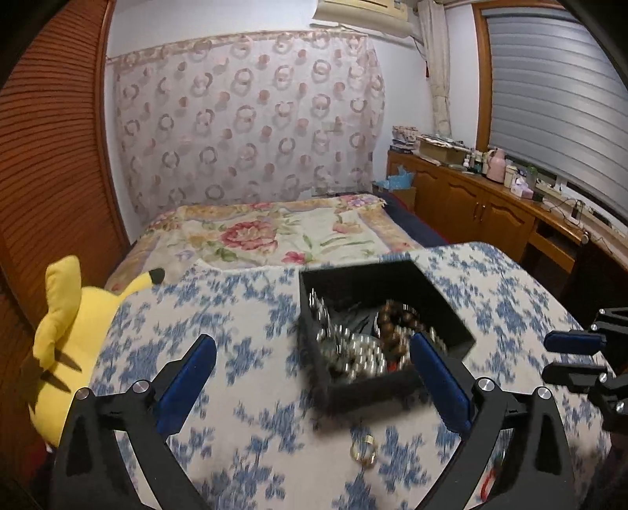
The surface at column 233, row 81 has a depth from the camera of 4.5ft.
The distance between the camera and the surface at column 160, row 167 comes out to 5.1ft.
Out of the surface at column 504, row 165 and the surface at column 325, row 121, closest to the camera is the surface at column 504, row 165.
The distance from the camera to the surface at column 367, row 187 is 7.0ft.
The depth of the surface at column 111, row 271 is 2.6ft.
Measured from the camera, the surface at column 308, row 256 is 2.9ft away.
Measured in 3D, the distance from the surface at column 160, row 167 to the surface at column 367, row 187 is 6.0ft.
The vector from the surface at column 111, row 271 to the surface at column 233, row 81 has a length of 5.2ft.
